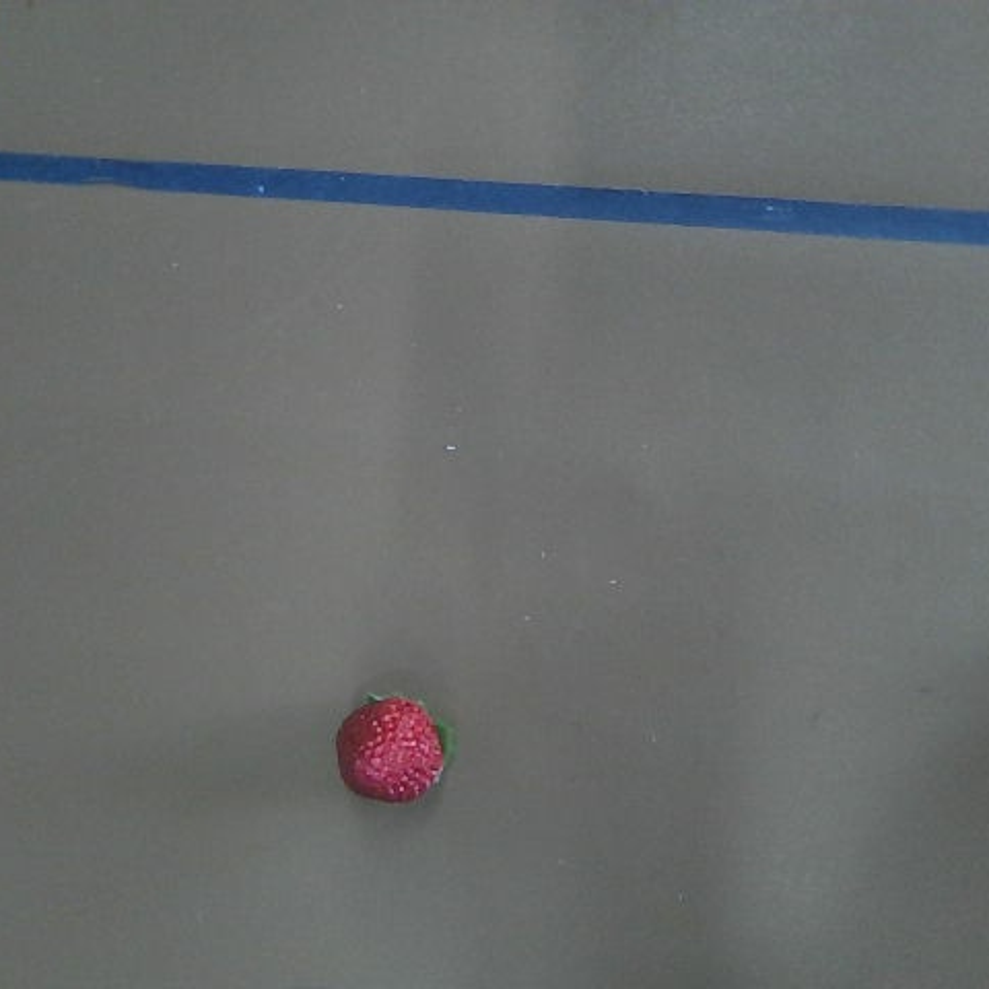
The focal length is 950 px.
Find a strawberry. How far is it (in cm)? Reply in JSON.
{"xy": [392, 751], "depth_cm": 27.9}
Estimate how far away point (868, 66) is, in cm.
28.9
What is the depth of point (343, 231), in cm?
31.2
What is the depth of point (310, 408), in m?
0.312
